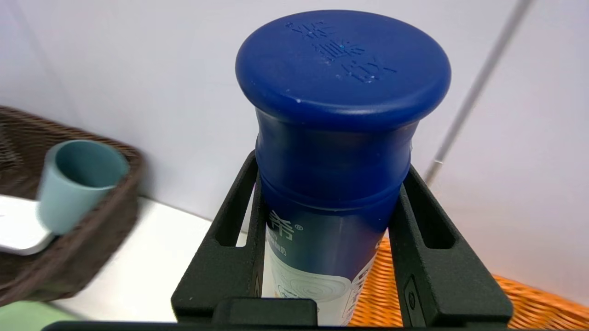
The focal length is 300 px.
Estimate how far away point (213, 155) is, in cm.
34.1
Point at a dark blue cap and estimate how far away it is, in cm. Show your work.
Position in the image: (342, 70)
Endpoints: (236, 63), (450, 77)
Size in the image = sqrt((450 - 236)**2 + (77 - 63)**2) = 214 px
Real size ~ 6.2 cm
Depth = focal length * real size / size in the image = 300 * 6.2 / 214 = 8.7 cm
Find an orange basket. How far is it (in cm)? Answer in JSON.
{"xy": [543, 311], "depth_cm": 28.6}
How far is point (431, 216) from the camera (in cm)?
11.1
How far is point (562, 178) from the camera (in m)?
0.23
